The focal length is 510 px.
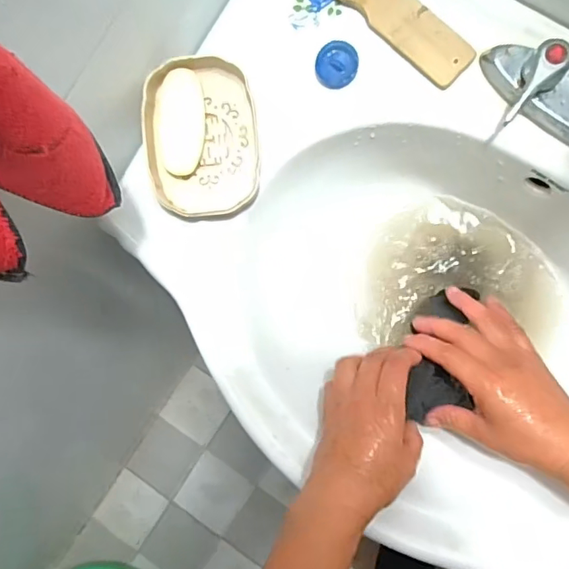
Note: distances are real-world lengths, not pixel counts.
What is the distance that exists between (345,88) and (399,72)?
0.046 meters

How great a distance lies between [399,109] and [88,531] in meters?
1.229

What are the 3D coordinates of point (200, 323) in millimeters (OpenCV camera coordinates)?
(-75, 35, 461)

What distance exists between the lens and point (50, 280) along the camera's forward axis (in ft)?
3.532

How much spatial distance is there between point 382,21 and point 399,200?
0.543ft

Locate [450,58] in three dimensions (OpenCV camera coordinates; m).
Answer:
(0.136, -0.185, 0.421)

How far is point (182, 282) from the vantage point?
462 mm

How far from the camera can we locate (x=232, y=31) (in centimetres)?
45.5

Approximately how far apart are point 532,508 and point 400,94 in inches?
14.42

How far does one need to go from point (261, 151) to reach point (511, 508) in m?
0.373

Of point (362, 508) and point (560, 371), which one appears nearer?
point (362, 508)

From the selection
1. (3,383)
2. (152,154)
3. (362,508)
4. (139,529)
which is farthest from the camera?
(139,529)

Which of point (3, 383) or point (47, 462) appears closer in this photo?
point (3, 383)

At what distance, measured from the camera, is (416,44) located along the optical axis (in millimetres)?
426

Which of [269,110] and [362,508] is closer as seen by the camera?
[362,508]

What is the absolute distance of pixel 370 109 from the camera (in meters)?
0.444

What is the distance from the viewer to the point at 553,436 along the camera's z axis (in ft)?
1.219

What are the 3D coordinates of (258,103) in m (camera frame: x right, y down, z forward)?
(-0.023, -0.156, 0.446)

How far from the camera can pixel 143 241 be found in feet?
1.530

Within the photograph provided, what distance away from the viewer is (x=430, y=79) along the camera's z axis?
0.429 m

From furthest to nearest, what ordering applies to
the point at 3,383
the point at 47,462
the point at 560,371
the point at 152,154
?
1. the point at 47,462
2. the point at 3,383
3. the point at 560,371
4. the point at 152,154

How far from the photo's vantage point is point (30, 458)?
1135 millimetres

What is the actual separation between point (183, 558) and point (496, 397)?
1086 mm
